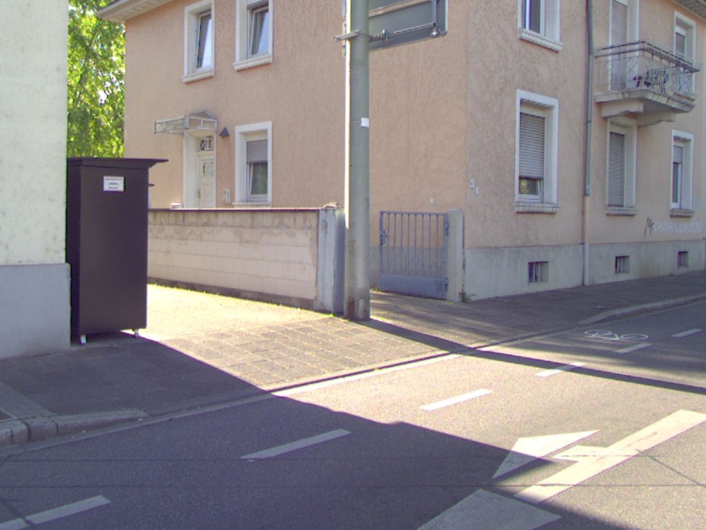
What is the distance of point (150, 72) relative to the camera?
62.1 ft

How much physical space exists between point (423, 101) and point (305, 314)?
5.32m

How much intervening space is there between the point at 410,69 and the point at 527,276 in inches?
175

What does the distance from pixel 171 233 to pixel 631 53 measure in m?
12.3

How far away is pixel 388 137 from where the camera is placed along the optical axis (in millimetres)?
13609

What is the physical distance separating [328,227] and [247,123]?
280 inches

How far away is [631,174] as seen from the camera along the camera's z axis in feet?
60.0

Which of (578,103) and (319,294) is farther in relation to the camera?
(578,103)

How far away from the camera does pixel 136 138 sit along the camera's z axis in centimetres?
1956

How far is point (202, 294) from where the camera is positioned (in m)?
11.3

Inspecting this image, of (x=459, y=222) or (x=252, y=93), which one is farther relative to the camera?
(x=252, y=93)

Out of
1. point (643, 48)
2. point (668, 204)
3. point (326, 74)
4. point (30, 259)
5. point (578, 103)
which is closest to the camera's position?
point (30, 259)

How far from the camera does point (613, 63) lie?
16.8 meters

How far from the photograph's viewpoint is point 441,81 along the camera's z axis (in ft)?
42.0

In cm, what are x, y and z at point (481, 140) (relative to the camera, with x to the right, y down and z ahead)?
(224, -216, 1279)

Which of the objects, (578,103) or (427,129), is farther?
(578,103)

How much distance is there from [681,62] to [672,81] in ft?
6.54

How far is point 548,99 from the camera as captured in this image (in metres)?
14.6

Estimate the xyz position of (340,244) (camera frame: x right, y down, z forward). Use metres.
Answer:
(-0.20, -0.28, 10.03)

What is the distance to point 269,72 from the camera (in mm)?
15678

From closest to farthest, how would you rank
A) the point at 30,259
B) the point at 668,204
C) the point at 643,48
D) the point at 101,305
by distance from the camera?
1. the point at 30,259
2. the point at 101,305
3. the point at 643,48
4. the point at 668,204

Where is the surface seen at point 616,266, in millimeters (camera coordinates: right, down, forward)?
(5989, 9, 17308)

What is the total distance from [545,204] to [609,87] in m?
3.56
